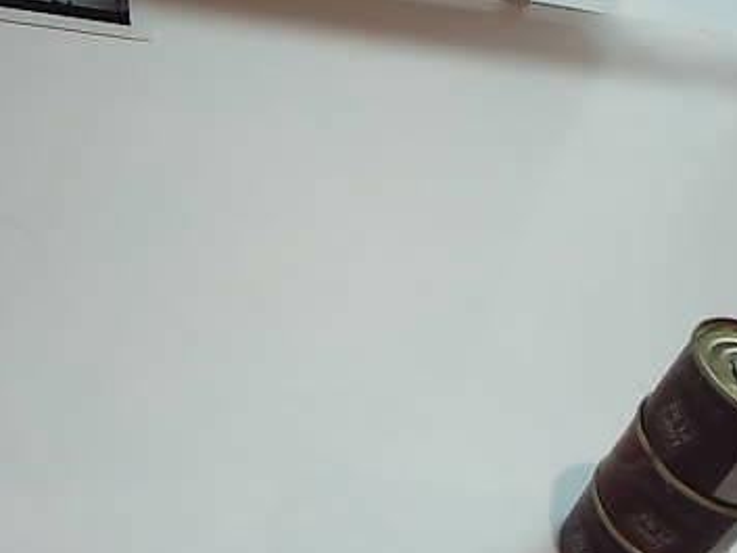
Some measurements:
[INFO] the spot at (236, 26) or the spot at (42, 161) in front: the spot at (42, 161)
[INFO] the spot at (92, 362) or the spot at (28, 516) in front: the spot at (28, 516)
[INFO] the spot at (172, 170) or the spot at (681, 74) in front: the spot at (172, 170)
[INFO] camera depth of the spot at (516, 222): 53.4 centimetres
